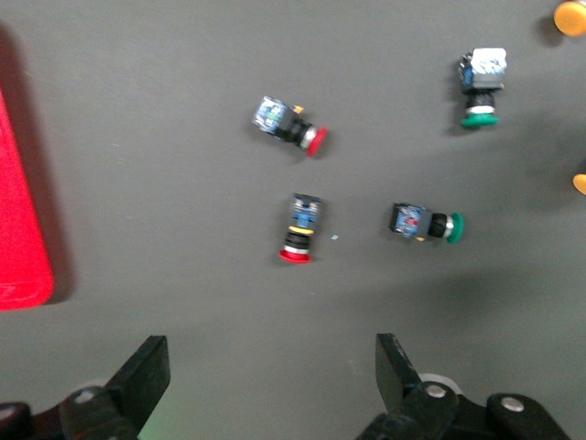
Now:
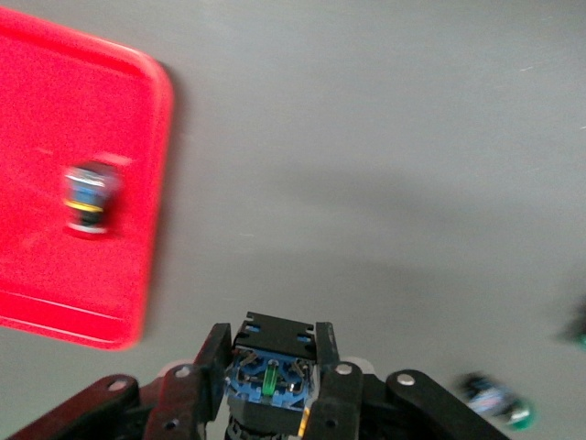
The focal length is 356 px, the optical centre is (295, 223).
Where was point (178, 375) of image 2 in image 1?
on the gripper
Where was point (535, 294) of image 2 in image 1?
[398, 97]
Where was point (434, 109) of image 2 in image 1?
out of view
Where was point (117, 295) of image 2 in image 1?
[26, 254]
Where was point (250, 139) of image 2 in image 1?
[75, 53]
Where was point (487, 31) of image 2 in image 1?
out of view
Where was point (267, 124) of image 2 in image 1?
[83, 33]
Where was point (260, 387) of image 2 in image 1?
moved
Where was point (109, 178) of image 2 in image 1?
out of view
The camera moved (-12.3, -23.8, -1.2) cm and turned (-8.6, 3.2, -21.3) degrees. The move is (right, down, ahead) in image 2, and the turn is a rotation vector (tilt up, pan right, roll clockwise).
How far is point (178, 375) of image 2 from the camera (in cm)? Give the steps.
Same point in image 1: it moves with the camera, so can't triangulate
Depth ≈ 11.6 cm
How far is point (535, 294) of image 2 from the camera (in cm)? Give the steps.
Same point in image 1: (398, 97)
Lens distortion: small
With the camera's turn undone = (398, 97) rotated by (8.6, -3.2, 21.3) degrees = (432, 83)
Shift in y = 83 - 294 = -211 px
Pixels from centre = 83 - 223 = -140 px
Depth = (focal length × move down - pixels from centre × move ahead) / shift = (356 × (-23.8) - (-140) × (-1.2)) / (-211) = (-8472.8 - 168) / (-211) = -8640.8 / (-211) = 41.0 cm
